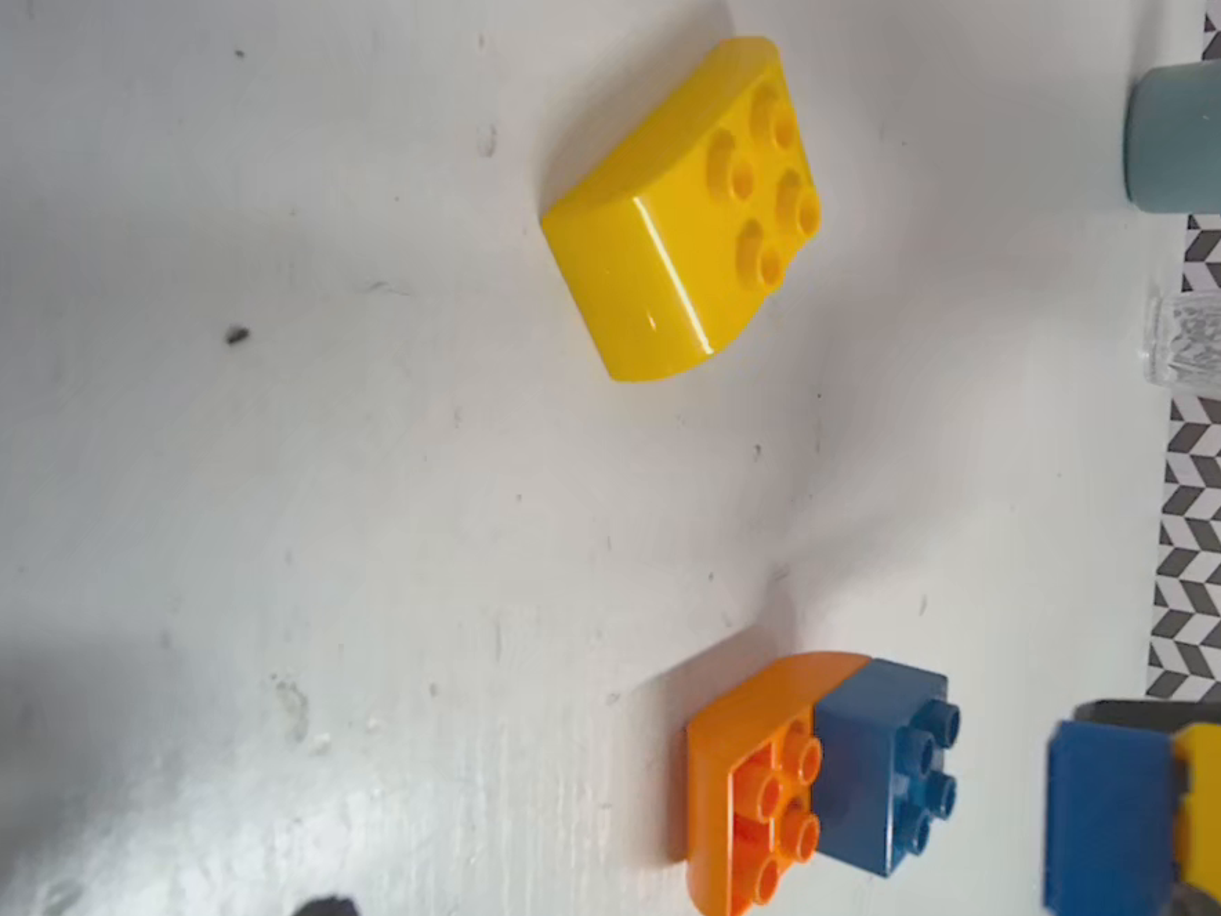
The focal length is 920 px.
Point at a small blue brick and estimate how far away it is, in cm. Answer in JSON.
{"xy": [884, 717], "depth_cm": 20.6}
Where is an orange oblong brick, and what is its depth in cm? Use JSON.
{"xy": [756, 757], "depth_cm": 19.3}
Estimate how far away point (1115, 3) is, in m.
0.47
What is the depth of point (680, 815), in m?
0.20
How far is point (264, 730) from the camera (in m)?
0.12
